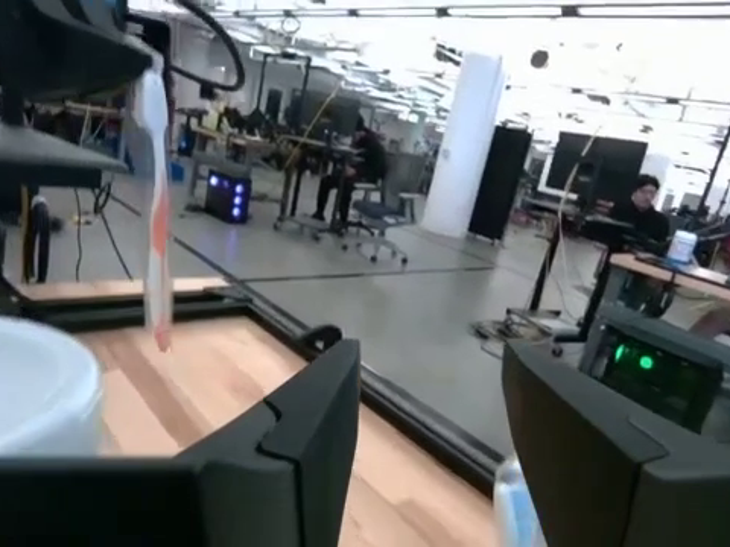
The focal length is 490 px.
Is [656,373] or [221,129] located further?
[221,129]

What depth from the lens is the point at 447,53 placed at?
560.5 cm

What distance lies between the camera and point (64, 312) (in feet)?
2.150

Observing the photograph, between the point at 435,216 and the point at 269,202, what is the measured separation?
6.571ft

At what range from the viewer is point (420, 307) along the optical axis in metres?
3.840

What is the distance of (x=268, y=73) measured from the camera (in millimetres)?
5508

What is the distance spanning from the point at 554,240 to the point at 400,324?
1.280m

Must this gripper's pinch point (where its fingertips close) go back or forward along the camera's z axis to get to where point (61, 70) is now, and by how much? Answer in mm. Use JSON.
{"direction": "forward", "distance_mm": 177}

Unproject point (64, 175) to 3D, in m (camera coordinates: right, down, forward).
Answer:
(-0.617, -0.202, 1.035)

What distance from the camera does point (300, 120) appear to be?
5.094 meters

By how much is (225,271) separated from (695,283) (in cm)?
297.9

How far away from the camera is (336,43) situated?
5.644m

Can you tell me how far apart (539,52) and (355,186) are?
238.4 centimetres

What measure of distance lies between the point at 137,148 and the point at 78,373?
0.161 m

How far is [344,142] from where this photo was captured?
5004 millimetres

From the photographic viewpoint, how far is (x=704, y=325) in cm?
273.2

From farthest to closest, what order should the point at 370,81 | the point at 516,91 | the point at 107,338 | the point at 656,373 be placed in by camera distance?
the point at 370,81
the point at 516,91
the point at 656,373
the point at 107,338

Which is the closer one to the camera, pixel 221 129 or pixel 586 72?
pixel 586 72

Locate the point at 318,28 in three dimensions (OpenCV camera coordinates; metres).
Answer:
(-0.520, -2.777, 5.597)

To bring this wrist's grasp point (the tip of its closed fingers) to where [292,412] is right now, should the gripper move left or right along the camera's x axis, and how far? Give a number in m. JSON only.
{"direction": "left", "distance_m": 0.025}

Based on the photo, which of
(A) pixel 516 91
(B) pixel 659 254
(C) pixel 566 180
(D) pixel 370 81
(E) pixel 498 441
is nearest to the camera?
(E) pixel 498 441

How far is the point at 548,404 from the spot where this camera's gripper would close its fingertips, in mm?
33

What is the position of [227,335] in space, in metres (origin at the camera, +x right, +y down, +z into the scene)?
(-0.199, 0.090, 0.725)

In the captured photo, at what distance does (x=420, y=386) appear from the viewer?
2.608 metres

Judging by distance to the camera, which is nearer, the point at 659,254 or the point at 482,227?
the point at 659,254

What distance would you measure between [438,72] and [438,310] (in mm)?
3205

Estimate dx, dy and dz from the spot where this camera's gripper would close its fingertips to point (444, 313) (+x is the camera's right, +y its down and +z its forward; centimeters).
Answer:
(61.1, 29.6, 373.2)
